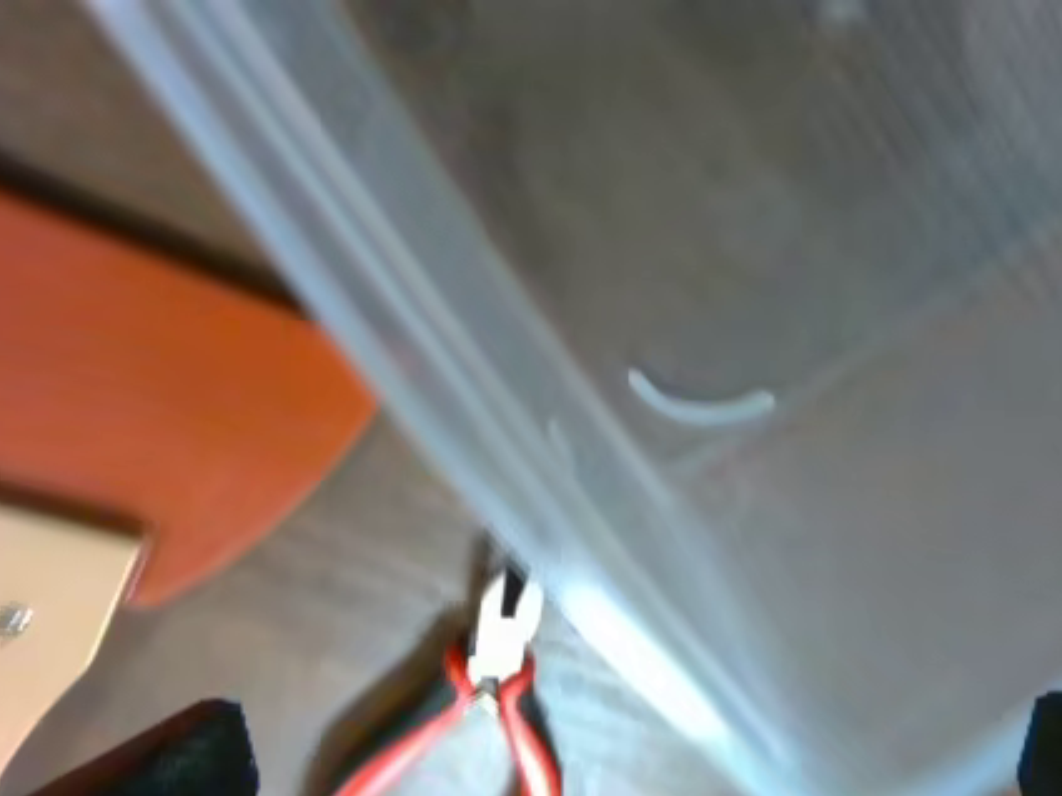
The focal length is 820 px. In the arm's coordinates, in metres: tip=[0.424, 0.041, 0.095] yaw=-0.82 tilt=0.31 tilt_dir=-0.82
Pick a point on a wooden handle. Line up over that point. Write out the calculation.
Wooden handle: pixel (16, 579)
Spot straight below the gripper: (496, 402)
Gap right in the image ≈ -0.096 m
Gap up in the image ≈ -0.020 m
Image right, in the arm's axes = (cos(yaw), sin(yaw)) = (cos(-0.82), sin(-0.82)) = (0.682, -0.731)
Image up, in the arm's axes = (-sin(yaw), cos(yaw)) = (0.731, 0.682)
Move = gap right × image right + gap up × image up = -0.096 × (0.682, -0.731) + (-0.020) × (0.731, 0.682) = (-0.080, 0.057) m
Goal = tip + move = (0.424, 0.041) + (-0.080, 0.057) = (0.344, 0.098) m
Length of the move = √((-0.080)² + 0.057²) = 0.098 m
Already lined up (within 0.02 m)? 0.098 ≥ 0.02, so no
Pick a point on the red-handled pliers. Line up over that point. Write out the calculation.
Red-handled pliers: pixel (487, 664)
Spot straight below the gripper: (496, 402)
Gap right in the image ≈ -0.008 m
Gap up in the image ≈ -0.069 m
Image right, in the arm's axes = (cos(yaw), sin(yaw)) = (cos(-0.82), sin(-0.82)) = (0.682, -0.731)
Image up, in the arm's axes = (-sin(yaw), cos(yaw)) = (0.731, 0.682)
Move = gap right × image right + gap up × image up = -0.008 × (0.682, -0.731) + (-0.069) × (0.731, 0.682) = (-0.056, -0.041) m
Goal = tip + move = (0.424, 0.041) + (-0.056, -0.041) = (0.368, 0.000) m
Length of the move = √((-0.056)² + (-0.041)²) = 0.069 m
Already lined up (within 0.02 m)? 0.069 ≥ 0.02, so no
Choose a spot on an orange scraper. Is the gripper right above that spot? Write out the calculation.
Orange scraper: pixel (81, 379)
Spot straight below the gripper: (496, 402)
Gap right in the image ≈ -0.077 m
Gap up in the image ≈ 0.017 m
Image right, in the arm's axes = (cos(yaw), sin(yaw)) = (cos(-0.82), sin(-0.82)) = (0.682, -0.731)
Image up, in the arm's axes = (-sin(yaw), cos(yaw)) = (0.731, 0.682)
Move = gap right × image right + gap up × image up = -0.077 × (0.682, -0.731) + 0.017 × (0.731, 0.682) = (-0.040, 0.068) m
Goal = tip + move = (0.424, 0.041) + (-0.040, 0.068) = (0.384, 0.109) m
Length of the move = √((-0.040)² + 0.068²) = 0.079 m
Lined up (within 0.02 m)? 0.079 ≥ 0.02, so no
